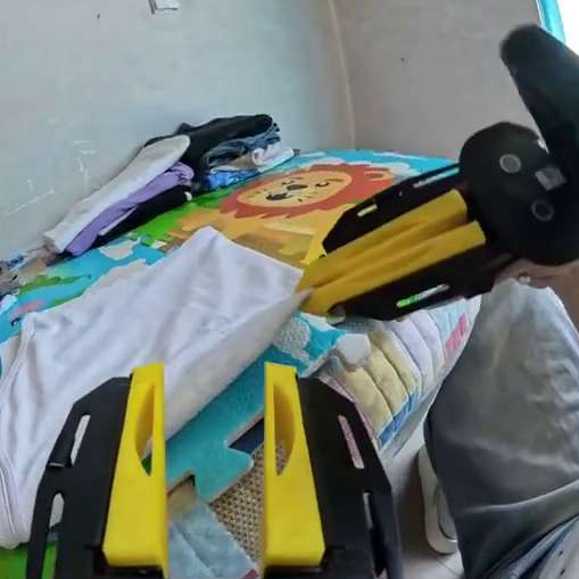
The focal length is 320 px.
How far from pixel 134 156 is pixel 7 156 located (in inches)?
18.05

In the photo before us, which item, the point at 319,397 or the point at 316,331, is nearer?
the point at 319,397

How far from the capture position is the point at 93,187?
3.248 feet

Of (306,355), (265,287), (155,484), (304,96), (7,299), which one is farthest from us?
(304,96)

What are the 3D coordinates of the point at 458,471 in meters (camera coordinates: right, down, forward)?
(0.282, 0.263, 0.417)

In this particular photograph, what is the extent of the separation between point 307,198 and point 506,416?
546 millimetres

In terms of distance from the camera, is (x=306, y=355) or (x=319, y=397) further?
(x=306, y=355)

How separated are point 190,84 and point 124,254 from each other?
930mm

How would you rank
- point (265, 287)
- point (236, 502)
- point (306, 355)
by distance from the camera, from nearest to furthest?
1. point (236, 502)
2. point (306, 355)
3. point (265, 287)

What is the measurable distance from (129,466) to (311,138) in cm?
190.8

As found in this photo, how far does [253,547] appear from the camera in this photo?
194 mm

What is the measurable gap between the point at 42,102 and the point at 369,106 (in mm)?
1696

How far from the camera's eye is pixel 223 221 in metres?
0.657

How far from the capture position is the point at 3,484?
0.167m

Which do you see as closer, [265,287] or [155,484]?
[155,484]

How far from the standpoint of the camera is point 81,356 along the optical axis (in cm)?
32.1

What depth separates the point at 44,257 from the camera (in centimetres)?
79.9

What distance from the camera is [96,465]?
6.2 centimetres

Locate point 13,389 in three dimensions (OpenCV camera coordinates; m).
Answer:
(-0.332, 0.106, 0.276)

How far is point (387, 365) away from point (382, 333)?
3.4 centimetres

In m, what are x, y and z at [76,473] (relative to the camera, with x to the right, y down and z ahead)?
(-0.052, 0.045, 0.058)

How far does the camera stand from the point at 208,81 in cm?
120.4

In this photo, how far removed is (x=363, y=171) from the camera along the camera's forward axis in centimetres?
81.2
